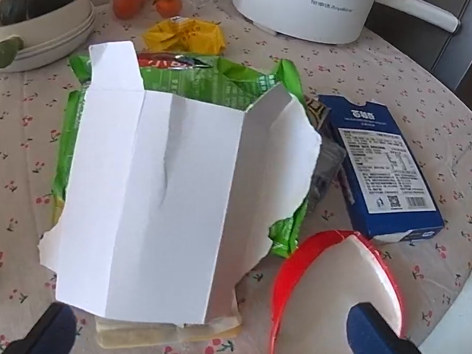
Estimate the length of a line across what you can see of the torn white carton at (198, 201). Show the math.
Physical span ≈ 12.7 cm
Edge pixels: (71, 168), (274, 222)
Span in pixels = √((274 - 71)² + (222 - 168)²) = 210 px
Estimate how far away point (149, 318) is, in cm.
16.9
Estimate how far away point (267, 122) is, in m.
0.18
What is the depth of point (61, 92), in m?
0.31
